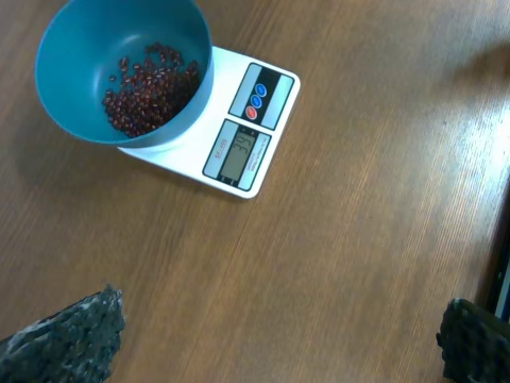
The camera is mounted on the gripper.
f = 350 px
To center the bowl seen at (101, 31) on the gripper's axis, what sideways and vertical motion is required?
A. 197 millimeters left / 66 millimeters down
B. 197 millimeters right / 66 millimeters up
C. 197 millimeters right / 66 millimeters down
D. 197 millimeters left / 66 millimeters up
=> D.
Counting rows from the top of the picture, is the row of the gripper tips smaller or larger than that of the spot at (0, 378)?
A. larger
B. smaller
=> B.
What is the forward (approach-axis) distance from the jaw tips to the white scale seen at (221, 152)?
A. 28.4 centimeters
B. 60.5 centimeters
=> A.
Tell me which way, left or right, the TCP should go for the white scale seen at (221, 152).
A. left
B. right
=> A.
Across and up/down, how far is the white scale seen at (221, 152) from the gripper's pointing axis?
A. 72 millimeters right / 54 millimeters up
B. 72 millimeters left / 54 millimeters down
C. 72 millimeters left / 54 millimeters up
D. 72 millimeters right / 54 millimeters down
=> B.
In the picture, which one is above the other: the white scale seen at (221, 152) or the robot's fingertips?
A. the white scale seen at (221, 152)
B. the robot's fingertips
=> A.
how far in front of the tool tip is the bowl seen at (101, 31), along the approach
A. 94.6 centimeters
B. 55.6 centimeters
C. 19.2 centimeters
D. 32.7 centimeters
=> D.
